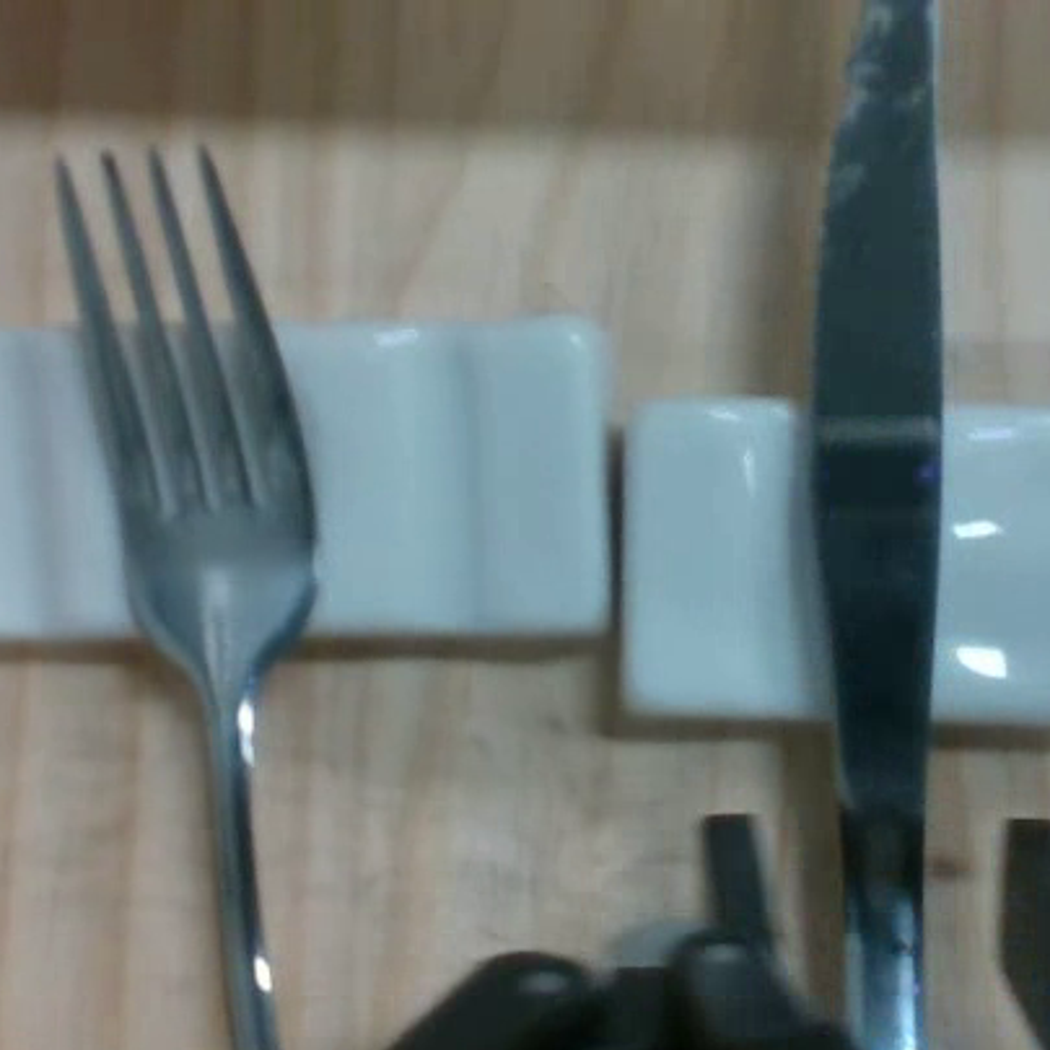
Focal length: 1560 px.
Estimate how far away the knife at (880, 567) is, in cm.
21.0
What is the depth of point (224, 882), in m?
0.238
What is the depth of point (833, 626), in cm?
21.8
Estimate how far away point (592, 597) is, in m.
0.225
